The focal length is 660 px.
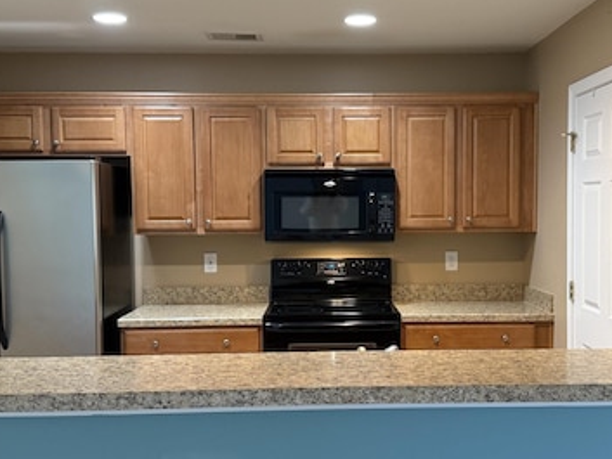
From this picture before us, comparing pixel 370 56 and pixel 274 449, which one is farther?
pixel 370 56

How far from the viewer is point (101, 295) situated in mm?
3531

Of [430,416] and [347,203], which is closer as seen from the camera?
[430,416]

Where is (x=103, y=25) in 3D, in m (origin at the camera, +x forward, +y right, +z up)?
(3.46, -1.02, 1.04)

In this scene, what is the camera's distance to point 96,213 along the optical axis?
347 centimetres

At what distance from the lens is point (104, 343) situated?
11.8ft

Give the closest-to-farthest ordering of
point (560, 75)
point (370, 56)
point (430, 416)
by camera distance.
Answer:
point (430, 416) < point (560, 75) < point (370, 56)

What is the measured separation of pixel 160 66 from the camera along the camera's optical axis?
4129mm

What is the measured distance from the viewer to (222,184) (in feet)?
12.8

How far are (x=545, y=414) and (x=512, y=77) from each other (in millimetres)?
2969

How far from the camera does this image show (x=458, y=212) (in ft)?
12.7

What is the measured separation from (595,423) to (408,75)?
115 inches

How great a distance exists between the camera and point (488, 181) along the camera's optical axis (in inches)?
152

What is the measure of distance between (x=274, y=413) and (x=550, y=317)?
2445 millimetres

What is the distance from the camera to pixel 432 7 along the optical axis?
10.2ft

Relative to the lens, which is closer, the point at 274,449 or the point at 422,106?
the point at 274,449

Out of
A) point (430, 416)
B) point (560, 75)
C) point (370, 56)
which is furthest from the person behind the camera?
point (370, 56)

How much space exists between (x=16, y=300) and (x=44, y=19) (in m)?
1.40

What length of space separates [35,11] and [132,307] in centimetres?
175

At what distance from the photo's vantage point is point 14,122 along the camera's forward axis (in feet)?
12.8

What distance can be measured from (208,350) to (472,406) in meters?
2.32

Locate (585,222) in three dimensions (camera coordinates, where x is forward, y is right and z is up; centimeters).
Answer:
(311, 134, 3)

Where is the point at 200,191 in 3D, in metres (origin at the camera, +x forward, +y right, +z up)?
(3.89, -0.61, 0.22)
